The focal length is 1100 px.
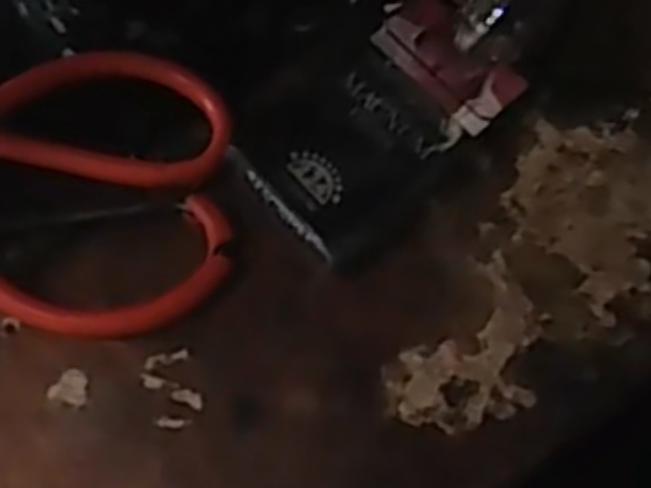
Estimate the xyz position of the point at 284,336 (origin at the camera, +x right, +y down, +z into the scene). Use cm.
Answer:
(-1.3, 3.0, 35.8)

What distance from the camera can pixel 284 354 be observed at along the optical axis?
1.166 ft

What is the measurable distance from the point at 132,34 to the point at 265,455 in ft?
0.51

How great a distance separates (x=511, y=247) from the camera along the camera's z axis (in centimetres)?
36.9

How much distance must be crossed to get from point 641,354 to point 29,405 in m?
0.20

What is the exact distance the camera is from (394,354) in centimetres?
35.6

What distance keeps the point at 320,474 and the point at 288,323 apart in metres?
0.05

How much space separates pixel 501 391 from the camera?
0.35 metres

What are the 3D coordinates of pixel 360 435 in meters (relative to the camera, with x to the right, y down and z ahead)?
(0.011, 0.060, 0.346)

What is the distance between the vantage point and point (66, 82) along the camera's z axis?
385mm

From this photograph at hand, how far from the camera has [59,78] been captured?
38.5 cm

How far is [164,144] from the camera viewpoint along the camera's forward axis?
38.1 centimetres

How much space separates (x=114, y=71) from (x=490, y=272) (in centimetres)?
14.9

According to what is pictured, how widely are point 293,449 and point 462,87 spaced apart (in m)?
0.13

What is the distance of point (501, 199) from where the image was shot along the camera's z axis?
0.38 metres

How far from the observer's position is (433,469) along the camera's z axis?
34.3 cm

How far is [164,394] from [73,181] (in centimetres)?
7.9

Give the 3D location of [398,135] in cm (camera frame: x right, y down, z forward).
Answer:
(2.4, -3.6, 36.8)
